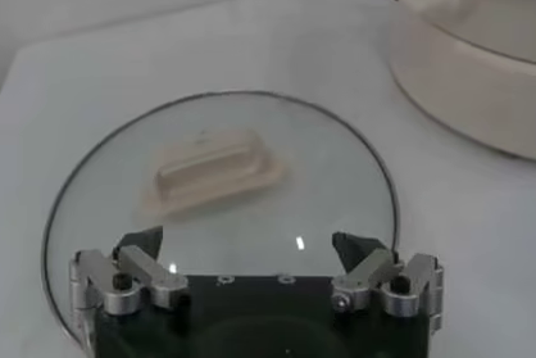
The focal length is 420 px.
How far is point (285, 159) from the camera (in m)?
0.37
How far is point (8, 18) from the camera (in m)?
0.58
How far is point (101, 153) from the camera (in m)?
0.41
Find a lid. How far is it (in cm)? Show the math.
Location: (240, 168)
Edges: (45, 235), (378, 159)
Span in pixels = sqrt((378 - 45)**2 + (235 - 159)**2) = 342 px
True span ~ 28.6 cm
Distance from the camera = focal length * true span / span in pixels = 420 * 28.6 / 342 = 35.1 cm
